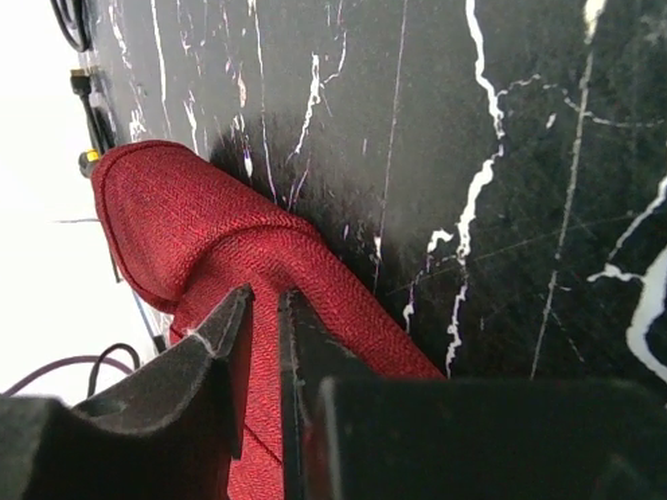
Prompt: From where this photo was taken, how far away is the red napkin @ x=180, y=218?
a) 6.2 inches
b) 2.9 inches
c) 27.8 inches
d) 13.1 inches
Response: a

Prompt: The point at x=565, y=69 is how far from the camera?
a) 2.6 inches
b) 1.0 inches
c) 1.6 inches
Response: a

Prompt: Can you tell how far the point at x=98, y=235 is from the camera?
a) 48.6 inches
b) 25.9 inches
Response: b

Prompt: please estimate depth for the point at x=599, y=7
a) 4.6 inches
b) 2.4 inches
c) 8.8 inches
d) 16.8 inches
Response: b

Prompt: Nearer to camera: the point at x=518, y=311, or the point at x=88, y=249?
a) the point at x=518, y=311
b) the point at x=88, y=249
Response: a

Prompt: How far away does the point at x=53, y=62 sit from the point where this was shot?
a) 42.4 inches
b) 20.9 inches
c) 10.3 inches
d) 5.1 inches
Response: b

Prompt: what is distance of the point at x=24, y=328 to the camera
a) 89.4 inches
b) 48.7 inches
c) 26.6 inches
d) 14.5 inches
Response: c

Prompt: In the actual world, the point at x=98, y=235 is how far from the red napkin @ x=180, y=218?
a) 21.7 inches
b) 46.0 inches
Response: a

